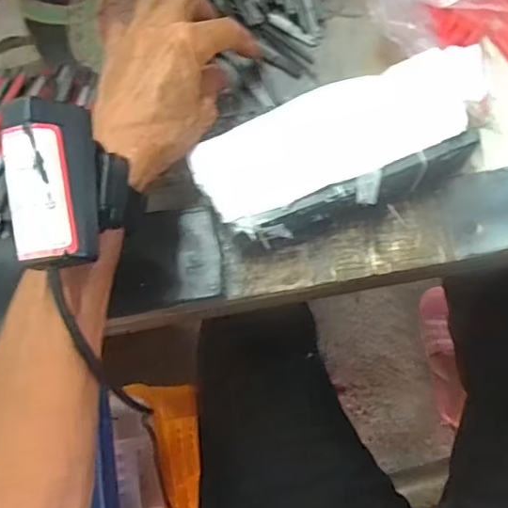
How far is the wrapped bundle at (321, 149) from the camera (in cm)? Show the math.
Endpoints: (196, 186), (490, 86)
Real span ≈ 18.3 cm
Apparent span = √((490 − 196)² + (186 − 86)²) = 311 px
Focal length ≈ 570 px
Depth = focal length × real span / apparent span = 570 × 18.3 / 311 = 33.5 cm
